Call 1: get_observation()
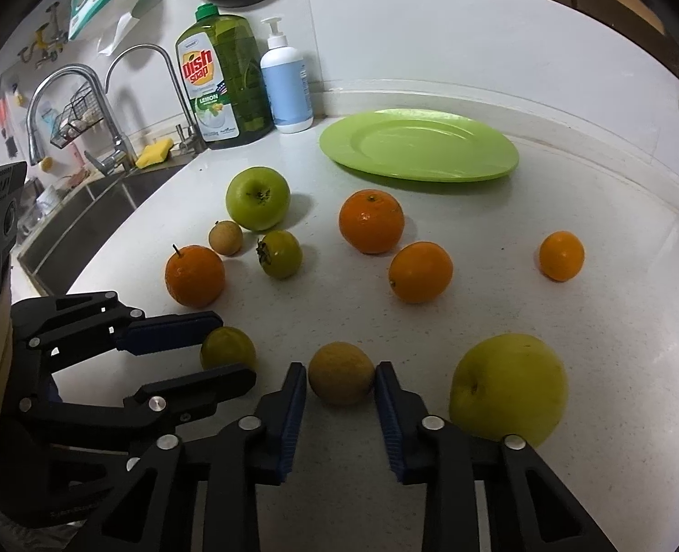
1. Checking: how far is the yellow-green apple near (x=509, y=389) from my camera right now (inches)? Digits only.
3
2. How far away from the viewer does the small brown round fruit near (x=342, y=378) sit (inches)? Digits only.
4
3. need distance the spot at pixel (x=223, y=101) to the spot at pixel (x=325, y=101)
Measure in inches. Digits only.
6
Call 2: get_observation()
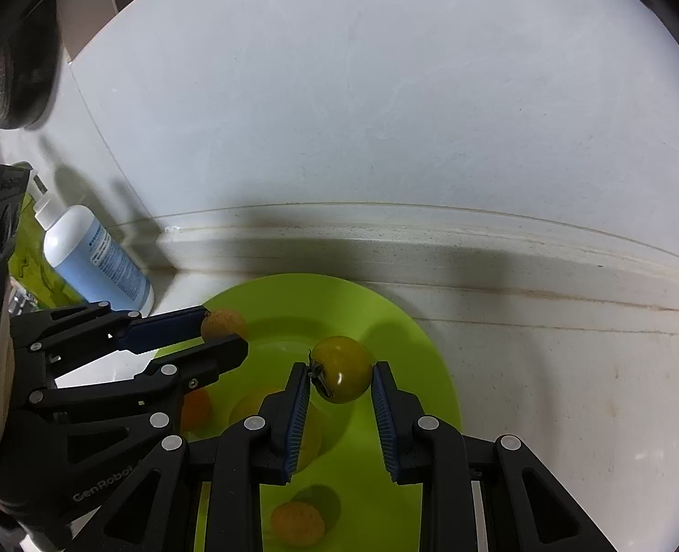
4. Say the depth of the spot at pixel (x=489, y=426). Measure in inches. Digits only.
5
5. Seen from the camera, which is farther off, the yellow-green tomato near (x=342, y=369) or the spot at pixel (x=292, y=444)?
yellow-green tomato near (x=342, y=369)
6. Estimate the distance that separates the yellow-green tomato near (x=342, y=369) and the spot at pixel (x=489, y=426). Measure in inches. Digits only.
4
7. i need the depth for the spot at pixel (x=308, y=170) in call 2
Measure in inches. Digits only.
7
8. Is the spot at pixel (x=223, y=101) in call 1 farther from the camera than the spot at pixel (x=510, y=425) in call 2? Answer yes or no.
yes
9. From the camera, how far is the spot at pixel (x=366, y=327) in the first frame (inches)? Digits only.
6
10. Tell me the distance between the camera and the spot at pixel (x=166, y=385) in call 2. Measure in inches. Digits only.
3
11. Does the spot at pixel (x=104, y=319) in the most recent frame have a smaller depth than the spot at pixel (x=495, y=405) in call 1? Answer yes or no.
no
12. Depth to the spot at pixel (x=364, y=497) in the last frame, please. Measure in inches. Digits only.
5
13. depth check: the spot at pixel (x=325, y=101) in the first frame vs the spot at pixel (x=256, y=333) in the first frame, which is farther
spot at pixel (x=325, y=101) in the first frame
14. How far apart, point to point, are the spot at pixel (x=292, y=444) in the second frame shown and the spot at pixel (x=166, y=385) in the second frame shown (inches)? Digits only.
2
